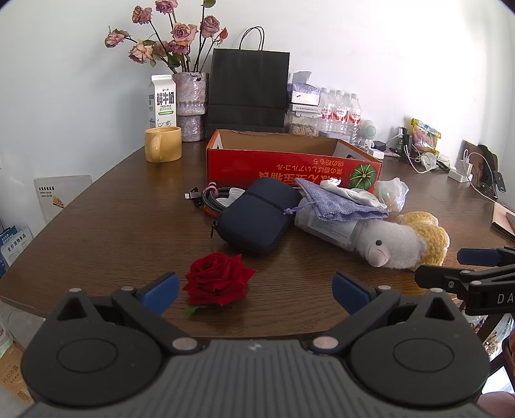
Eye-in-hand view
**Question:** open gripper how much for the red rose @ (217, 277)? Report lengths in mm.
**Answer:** 53mm wide.

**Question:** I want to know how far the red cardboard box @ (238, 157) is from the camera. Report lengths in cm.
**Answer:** That's 38.9cm.

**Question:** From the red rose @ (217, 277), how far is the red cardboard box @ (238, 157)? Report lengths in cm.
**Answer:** Around 25.1cm, point to point.

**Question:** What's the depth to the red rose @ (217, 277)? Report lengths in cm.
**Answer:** Depth: 18.4cm.

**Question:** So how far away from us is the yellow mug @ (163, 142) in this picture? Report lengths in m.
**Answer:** 0.524m.

